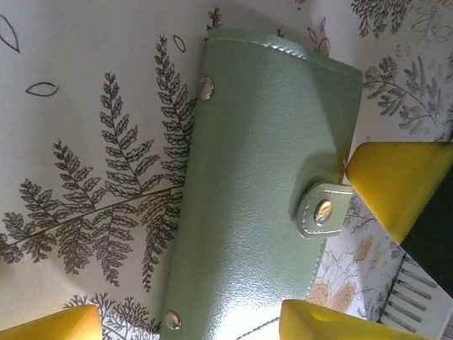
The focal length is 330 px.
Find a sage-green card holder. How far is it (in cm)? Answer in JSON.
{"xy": [267, 197], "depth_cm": 10.5}
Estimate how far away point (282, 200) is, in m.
0.110
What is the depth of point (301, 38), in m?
0.118
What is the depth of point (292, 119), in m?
0.100
